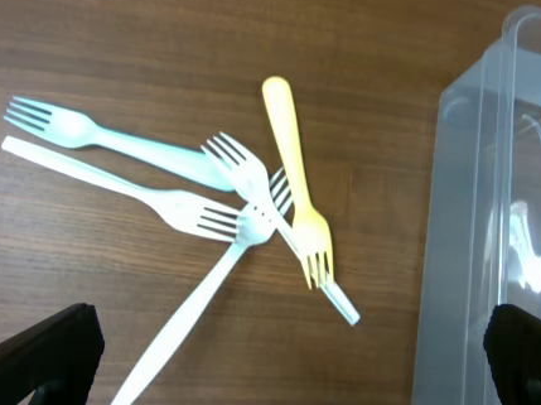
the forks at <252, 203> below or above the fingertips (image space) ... Above
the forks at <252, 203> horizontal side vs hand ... Left
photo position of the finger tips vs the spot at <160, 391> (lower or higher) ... Higher
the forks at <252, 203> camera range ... 11.5 inches
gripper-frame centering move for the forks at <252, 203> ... 1.2 inches left / 2.8 inches down
